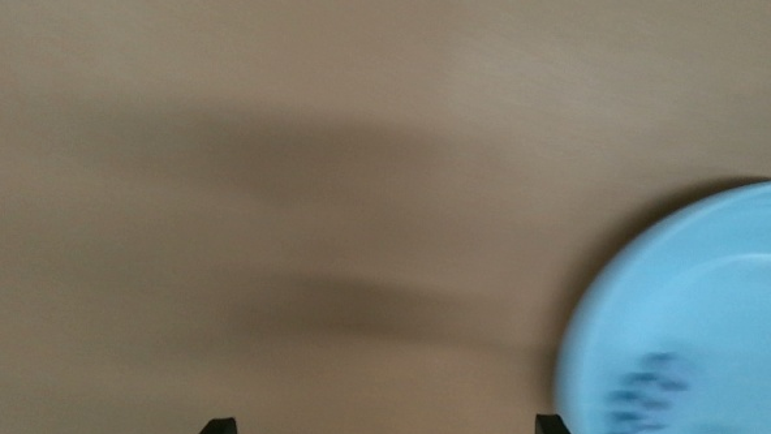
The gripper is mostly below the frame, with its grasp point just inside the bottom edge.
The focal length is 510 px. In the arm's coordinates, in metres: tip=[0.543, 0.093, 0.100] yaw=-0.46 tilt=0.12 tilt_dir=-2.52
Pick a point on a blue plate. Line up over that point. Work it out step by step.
Blue plate: pixel (696, 373)
Spot straight below the gripper: (407, 314)
Gap right in the picture ~ 0.149 m
Gap up in the picture ~ -0.030 m
Picture right, in the arm's axes = (cos(yaw), sin(yaw)) = (cos(-0.46), sin(-0.46)) = (0.896, -0.444)
Picture up, in the arm's axes = (-sin(yaw), cos(yaw)) = (0.444, 0.896)
Move = gap right * picture right + gap up * picture up = 0.149 * (0.896, -0.444) + (-0.030) * (0.444, 0.896) = (0.120, -0.093) m
New position = tip + move = (0.543, 0.093) + (0.120, -0.093) = (0.663, 0.000) m
Distance to move = sqrt(0.120**2 + (-0.093)**2) = 0.152 m
Lined up already (within 0.02 m)? 0.152 >= 0.02, so no
